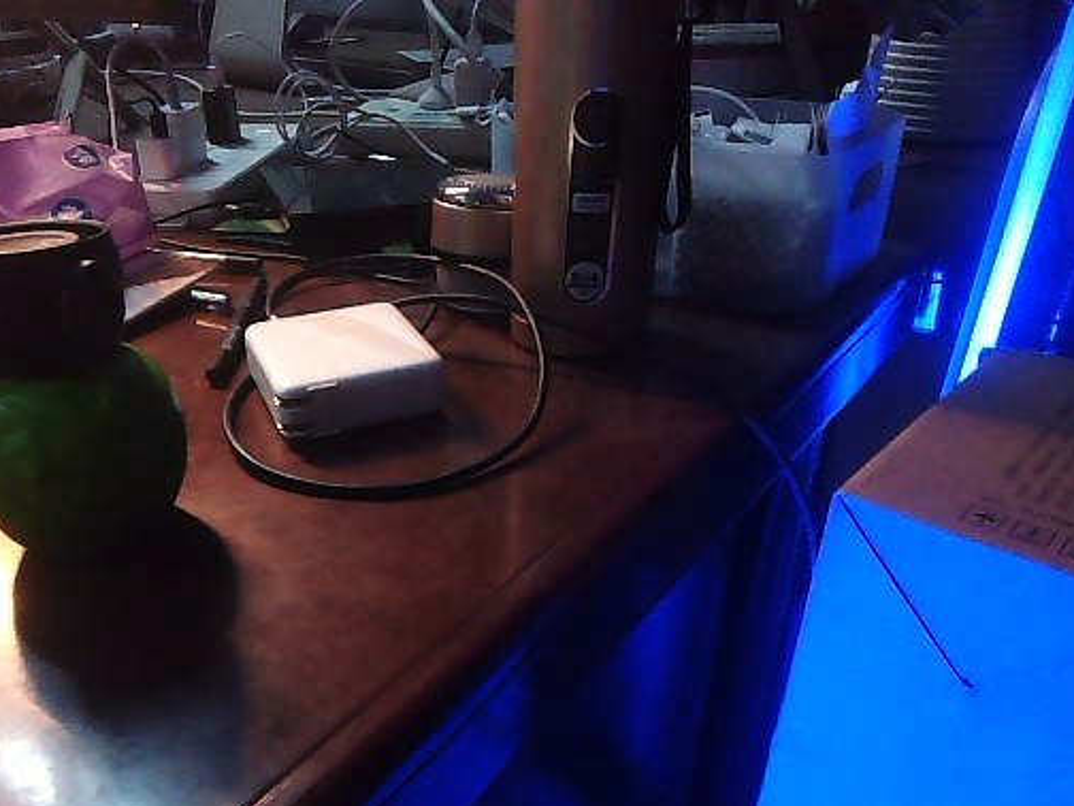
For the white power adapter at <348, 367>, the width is 83 millimetres.
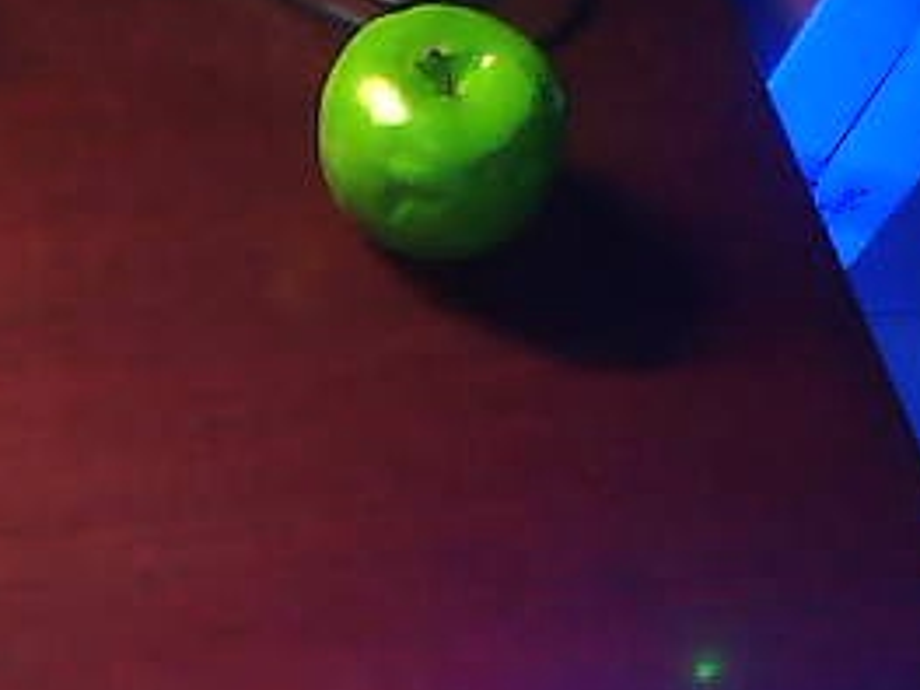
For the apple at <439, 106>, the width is 78 millimetres.
